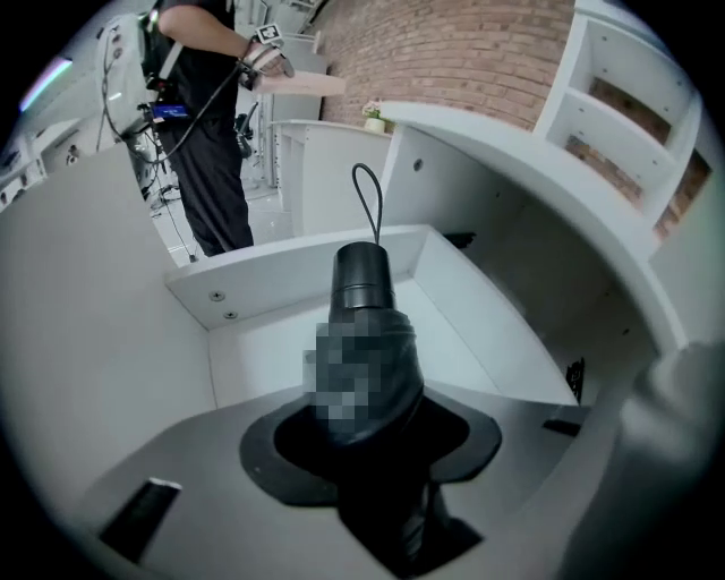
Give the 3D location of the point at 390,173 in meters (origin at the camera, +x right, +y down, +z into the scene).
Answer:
(0.027, -0.126, 0.161)

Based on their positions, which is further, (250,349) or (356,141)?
(356,141)

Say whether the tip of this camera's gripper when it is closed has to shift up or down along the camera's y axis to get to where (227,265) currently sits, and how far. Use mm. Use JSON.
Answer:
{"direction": "up", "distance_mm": 73}

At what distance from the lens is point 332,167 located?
1.988ft

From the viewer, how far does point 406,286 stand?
232mm

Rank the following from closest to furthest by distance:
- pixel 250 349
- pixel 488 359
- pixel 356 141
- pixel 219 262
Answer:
pixel 219 262 < pixel 250 349 < pixel 488 359 < pixel 356 141

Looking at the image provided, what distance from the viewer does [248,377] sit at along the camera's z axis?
12.2 cm

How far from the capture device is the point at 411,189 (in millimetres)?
185

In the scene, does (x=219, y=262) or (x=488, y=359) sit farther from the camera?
(x=488, y=359)

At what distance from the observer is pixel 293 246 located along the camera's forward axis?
13.2 cm

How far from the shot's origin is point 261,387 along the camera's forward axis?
0.394 ft

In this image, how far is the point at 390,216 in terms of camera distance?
20.1cm

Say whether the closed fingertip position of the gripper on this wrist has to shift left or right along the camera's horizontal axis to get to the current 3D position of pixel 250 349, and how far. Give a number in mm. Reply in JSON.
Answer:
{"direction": "left", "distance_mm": 114}

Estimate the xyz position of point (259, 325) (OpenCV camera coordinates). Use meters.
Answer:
(-0.104, 0.034, 0.152)

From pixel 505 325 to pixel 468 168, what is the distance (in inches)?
8.64

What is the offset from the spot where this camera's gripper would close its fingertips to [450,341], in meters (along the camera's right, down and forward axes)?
(0.096, 0.008, 0.081)

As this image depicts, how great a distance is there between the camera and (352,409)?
0.067 metres

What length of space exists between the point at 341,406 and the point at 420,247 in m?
0.206

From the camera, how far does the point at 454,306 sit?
19.7 centimetres

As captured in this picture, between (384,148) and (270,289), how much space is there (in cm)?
82.1

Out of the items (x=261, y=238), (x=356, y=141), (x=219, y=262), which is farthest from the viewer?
(x=261, y=238)

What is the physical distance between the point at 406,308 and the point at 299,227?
899 mm

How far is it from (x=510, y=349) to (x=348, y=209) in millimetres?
856

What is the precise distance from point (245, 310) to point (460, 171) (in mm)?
316

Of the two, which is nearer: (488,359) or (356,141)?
(488,359)

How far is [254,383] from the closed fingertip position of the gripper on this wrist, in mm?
106

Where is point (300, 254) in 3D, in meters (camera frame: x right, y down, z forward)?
(-0.054, -0.031, 0.137)
